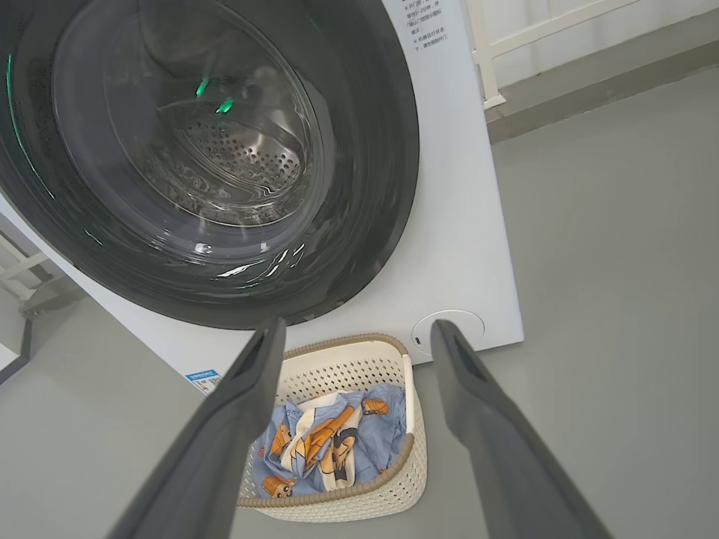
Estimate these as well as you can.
The clothes at column 325, row 442 has a depth from the camera of 47.5 cm.
Between the basket at column 407, row 464 and the point at column 377, row 471, the greater distance from the camera belongs to the point at column 377, row 471.
Looking at the point at column 396, row 382 and the door at column 376, row 186, what sits nearer the lens is the door at column 376, row 186.
The camera's distance to the point at column 586, row 88 is greater than its distance to the point at column 292, row 189 by 56.0 cm.
The distance between the lens and the point at column 573, row 161 is 87.9 cm.
